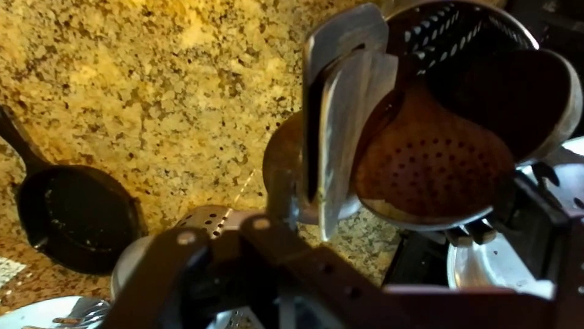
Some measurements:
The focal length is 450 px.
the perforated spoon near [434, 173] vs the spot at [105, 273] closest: The perforated spoon near [434, 173].
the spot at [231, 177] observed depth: 21.2 inches.
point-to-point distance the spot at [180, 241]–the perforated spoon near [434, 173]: 6.3 inches.
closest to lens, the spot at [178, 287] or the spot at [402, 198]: The spot at [178, 287].
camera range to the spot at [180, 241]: 4.3 inches.
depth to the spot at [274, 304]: 4.4 inches.
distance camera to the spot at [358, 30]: 8.0 inches.
